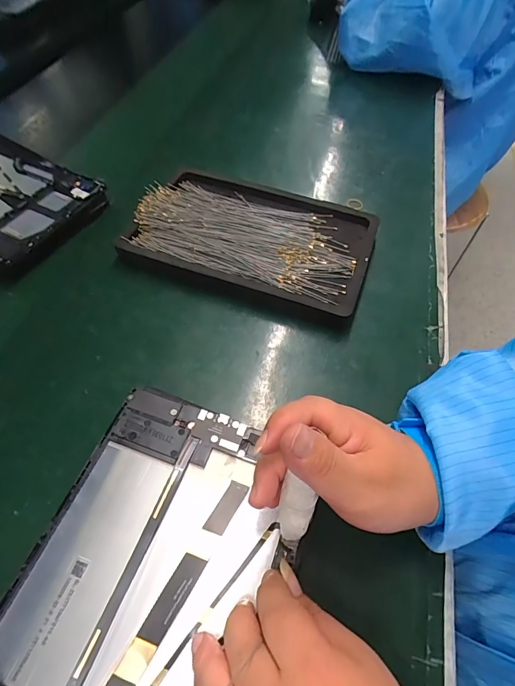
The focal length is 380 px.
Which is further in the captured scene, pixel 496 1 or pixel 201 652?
pixel 496 1

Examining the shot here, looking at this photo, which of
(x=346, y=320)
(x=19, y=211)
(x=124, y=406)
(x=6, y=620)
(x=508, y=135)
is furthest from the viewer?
(x=508, y=135)

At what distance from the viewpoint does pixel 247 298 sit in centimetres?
36.5

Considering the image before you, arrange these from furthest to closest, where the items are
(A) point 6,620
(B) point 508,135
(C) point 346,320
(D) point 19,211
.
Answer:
(B) point 508,135, (D) point 19,211, (C) point 346,320, (A) point 6,620

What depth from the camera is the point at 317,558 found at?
0.25 meters

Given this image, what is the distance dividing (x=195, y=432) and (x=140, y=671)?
0.13 meters

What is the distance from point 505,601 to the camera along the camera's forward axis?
23.1cm

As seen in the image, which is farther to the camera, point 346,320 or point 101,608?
point 346,320

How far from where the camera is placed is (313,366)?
337mm

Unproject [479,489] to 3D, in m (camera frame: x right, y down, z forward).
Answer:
(0.117, 0.077, 0.201)

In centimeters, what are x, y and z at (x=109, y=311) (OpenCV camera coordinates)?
(-13.9, -2.9, 36.0)

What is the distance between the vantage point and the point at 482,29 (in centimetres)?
56.4

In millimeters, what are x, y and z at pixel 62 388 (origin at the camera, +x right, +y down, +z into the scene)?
(-162, 38, 317)

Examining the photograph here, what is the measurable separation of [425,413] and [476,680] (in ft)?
0.51

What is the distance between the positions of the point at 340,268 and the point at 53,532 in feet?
1.06

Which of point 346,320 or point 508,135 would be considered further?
point 508,135

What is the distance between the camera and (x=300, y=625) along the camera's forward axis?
17.8 centimetres

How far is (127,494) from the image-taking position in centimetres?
25.0

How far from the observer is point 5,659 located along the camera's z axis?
0.20 meters

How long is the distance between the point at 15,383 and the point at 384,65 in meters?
0.75

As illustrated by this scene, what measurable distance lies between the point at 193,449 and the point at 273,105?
50.44 inches

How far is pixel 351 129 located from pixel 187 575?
1.962 ft

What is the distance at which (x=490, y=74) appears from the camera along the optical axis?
64.4 cm
